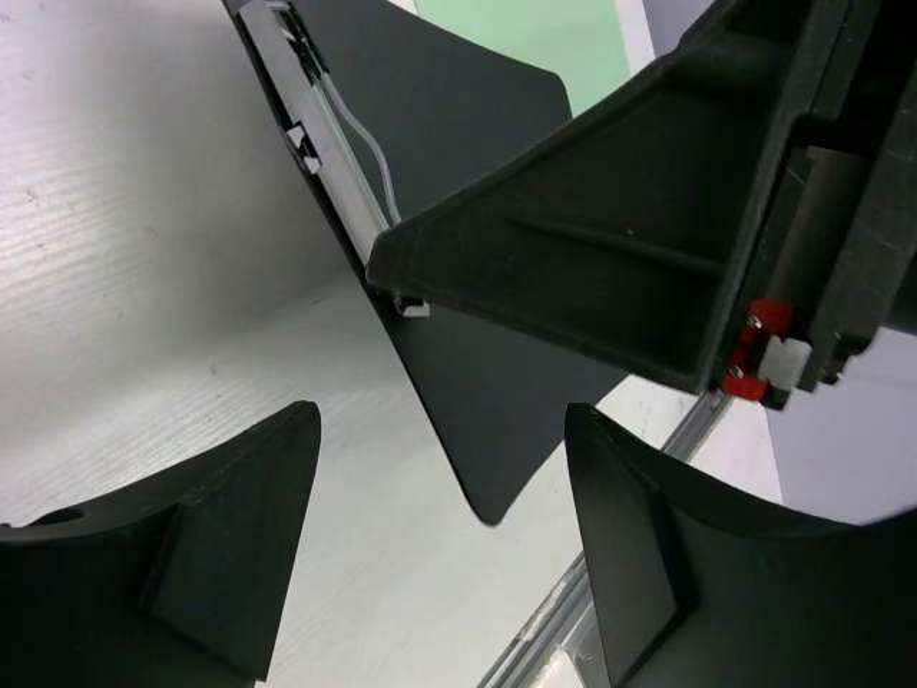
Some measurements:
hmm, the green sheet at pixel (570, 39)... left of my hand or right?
right

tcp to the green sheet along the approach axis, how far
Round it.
~14 inches

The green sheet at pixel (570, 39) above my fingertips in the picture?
yes

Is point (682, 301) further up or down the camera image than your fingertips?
up

